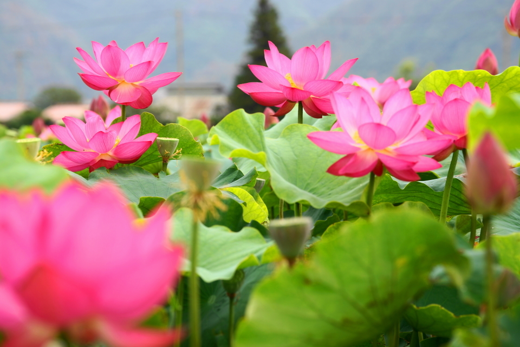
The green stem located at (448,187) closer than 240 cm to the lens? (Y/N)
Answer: Y.
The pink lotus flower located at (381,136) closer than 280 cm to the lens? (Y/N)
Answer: Y.
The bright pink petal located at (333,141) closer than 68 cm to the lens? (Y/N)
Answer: N.
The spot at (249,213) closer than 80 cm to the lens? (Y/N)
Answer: N.
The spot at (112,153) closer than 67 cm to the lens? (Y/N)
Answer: N.
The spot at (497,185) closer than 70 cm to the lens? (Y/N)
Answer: N.
